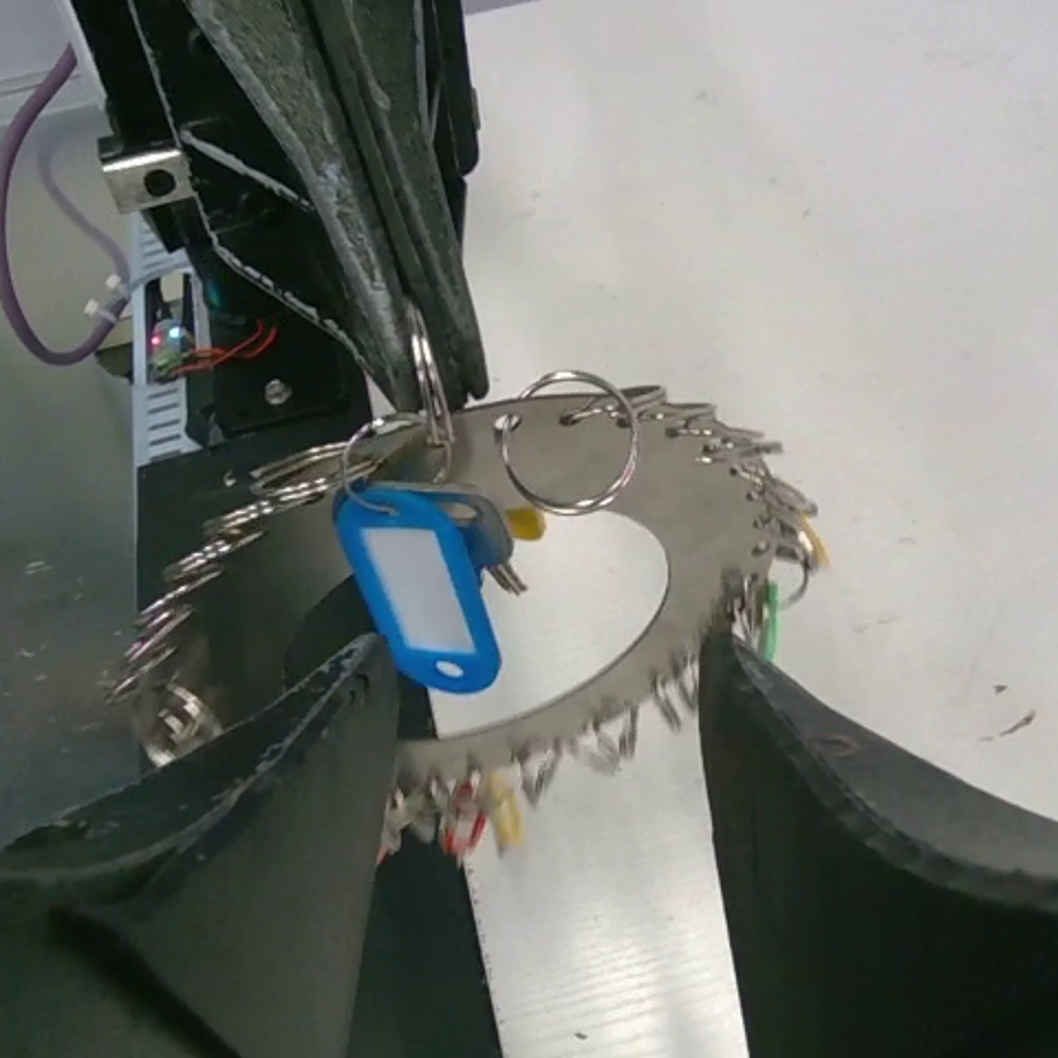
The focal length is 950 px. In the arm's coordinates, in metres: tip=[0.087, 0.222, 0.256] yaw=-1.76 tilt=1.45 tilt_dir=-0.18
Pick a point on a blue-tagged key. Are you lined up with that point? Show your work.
Blue-tagged key: pixel (400, 538)
Going straight down, the gripper lands at: (611, 936)
Gap right in the image ≈ -0.022 m
Gap up in the image ≈ 0.016 m
Image right, in the arm's axes = (cos(yaw), sin(yaw)) = (cos(-1.76), sin(-1.76)) = (-0.188, -0.982)
Image up, in the arm's axes = (-sin(yaw), cos(yaw)) = (0.982, -0.188)
Move = gap right × image right + gap up × image up = -0.022 × (-0.188, -0.982) + 0.016 × (0.982, -0.188) = (0.020, 0.019) m
New position = tip + move = (0.087, 0.222) + (0.020, 0.019) = (0.107, 0.241) m
Distance to move = √(0.020² + 0.019²) = 0.028 m
Lined up (within 0.02 m)? 0.028 ≥ 0.02, so no
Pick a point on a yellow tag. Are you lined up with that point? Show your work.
Yellow tag: pixel (523, 516)
Going straight down, the gripper lands at: (611, 936)
Gap right in the image ≈ -0.003 m
Gap up in the image ≈ 0.022 m
Image right, in the arm's axes = (cos(yaw), sin(yaw)) = (cos(-1.76), sin(-1.76)) = (-0.188, -0.982)
Image up, in the arm's axes = (-sin(yaw), cos(yaw)) = (0.982, -0.188)
Move = gap right × image right + gap up × image up = -0.003 × (-0.188, -0.982) + 0.022 × (0.982, -0.188) = (0.022, -0.001) m
New position = tip + move = (0.087, 0.222) + (0.022, -0.001) = (0.109, 0.221) m
Distance to move = √(0.022² + (-0.001)²) = 0.022 m
Lined up (within 0.02 m)? 0.022 ≥ 0.02, so no
